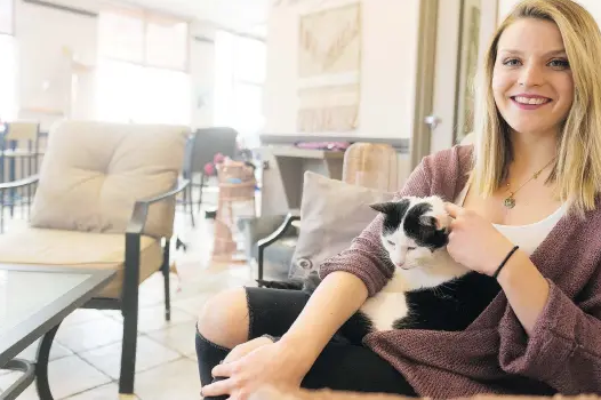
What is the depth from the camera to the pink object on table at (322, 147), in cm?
320.3
